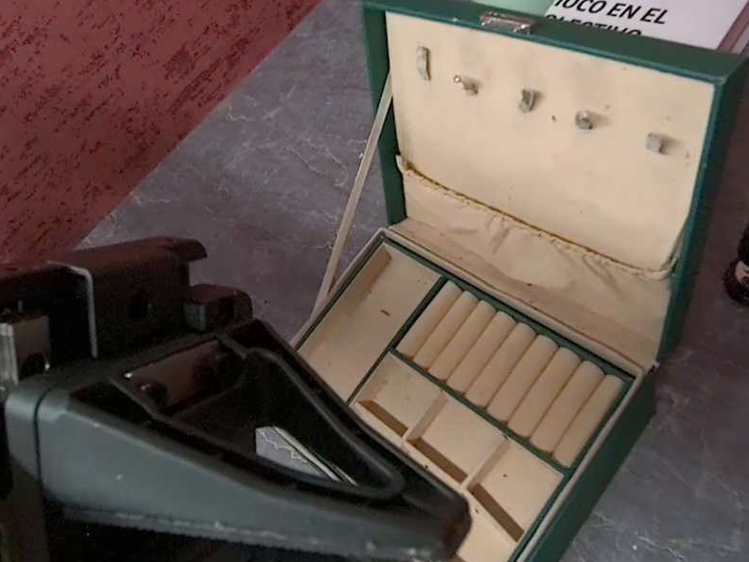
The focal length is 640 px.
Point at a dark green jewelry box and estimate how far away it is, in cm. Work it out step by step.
Location: (494, 327)
Edges: (322, 287), (667, 355)
Span in pixels = √((667 - 322)² + (355 - 287)²) = 352 px
Real span ≈ 24.7 cm
Depth = focal length × real span / span in pixels = 640 × 24.7 / 352 = 44.9 cm
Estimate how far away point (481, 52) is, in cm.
38.6
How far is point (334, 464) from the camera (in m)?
0.143
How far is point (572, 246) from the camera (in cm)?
40.3
